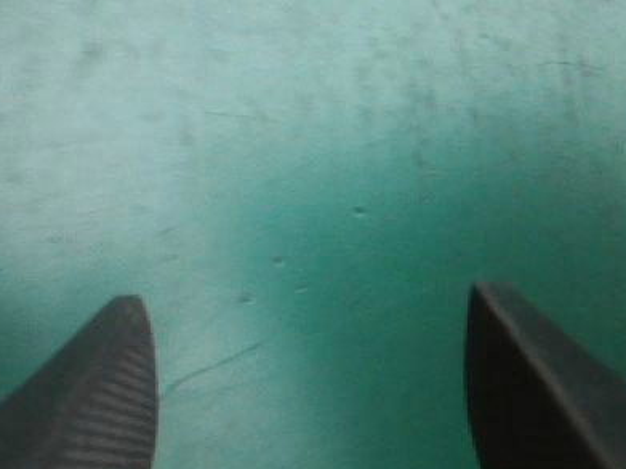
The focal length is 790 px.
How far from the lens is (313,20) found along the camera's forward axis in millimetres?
242

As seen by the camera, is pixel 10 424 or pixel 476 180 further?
pixel 476 180

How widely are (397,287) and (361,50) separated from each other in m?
0.076

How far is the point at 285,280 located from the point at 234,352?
0.025 metres

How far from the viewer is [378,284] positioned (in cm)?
24.7

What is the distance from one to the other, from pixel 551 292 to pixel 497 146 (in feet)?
0.174

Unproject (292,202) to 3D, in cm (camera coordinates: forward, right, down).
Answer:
(23.6, -0.6, -1.0)

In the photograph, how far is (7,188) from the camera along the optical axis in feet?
0.662

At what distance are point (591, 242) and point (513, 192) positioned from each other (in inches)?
1.47

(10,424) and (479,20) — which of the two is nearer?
(10,424)

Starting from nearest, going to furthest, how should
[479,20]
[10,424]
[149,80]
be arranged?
1. [10,424]
2. [149,80]
3. [479,20]

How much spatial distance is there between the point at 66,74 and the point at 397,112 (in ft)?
0.341

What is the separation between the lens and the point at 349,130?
0.246m

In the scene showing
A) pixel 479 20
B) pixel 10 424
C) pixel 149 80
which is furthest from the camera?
pixel 479 20

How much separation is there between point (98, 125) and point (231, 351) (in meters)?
0.073

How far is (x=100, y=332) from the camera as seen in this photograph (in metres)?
0.104

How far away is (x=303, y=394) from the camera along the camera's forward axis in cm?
23.5

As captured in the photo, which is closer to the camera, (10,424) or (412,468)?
(10,424)

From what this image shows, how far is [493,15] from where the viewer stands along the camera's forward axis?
10.70 inches

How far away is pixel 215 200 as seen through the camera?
0.741 ft

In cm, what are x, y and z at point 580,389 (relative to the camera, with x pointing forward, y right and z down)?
(8.9, 2.9, 1.7)

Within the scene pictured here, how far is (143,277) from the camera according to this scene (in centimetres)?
21.6

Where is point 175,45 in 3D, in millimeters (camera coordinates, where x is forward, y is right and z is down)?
(222, -40, -54)
